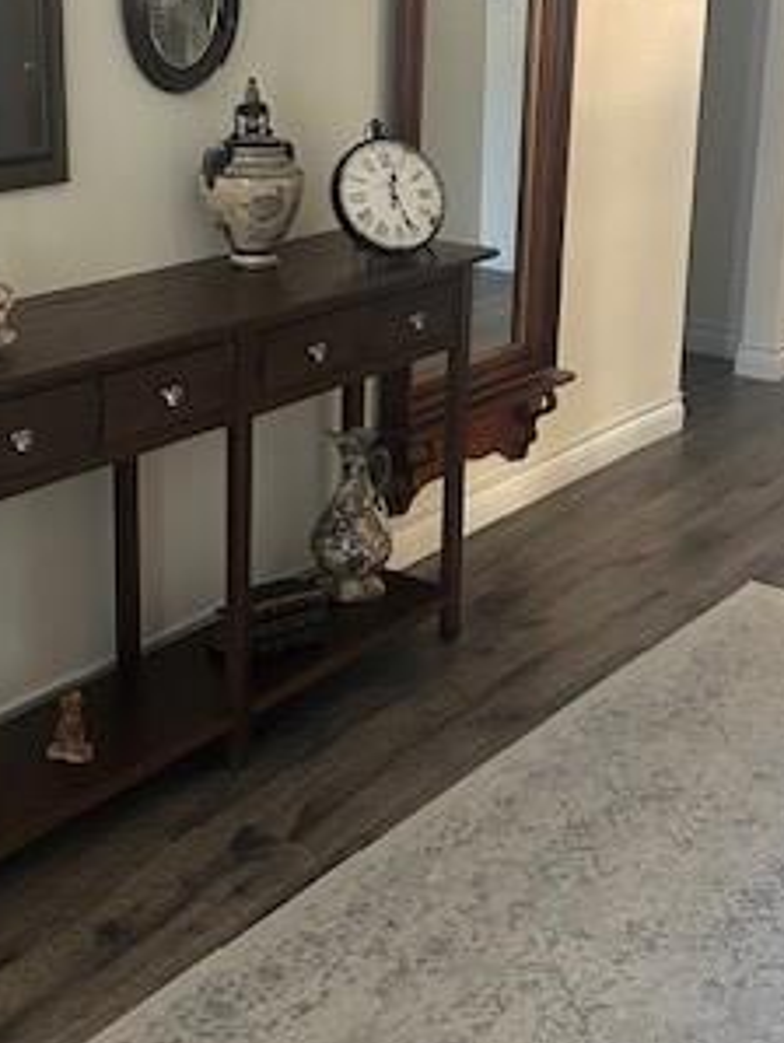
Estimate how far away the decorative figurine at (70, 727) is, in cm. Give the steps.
Endpoints: (64, 692), (80, 767)
True size ~ 12.6 cm
Size in the image = sqrt((80 - 64)**2 + (767 - 692)**2) = 77 px
Focal length ~ 1660 px
Depth = focal length * true size / size in the image = 1660 * 12.6 / 77 = 271.6 cm
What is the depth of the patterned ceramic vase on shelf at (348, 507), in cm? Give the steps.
Endpoints: (351, 432), (350, 604)
True size ~ 33.9 cm
Size in the image = sqrt((351 - 350)**2 + (604 - 432)**2) = 172 px
Depth = focal length * true size / size in the image = 1660 * 33.9 / 172 = 327.2 cm
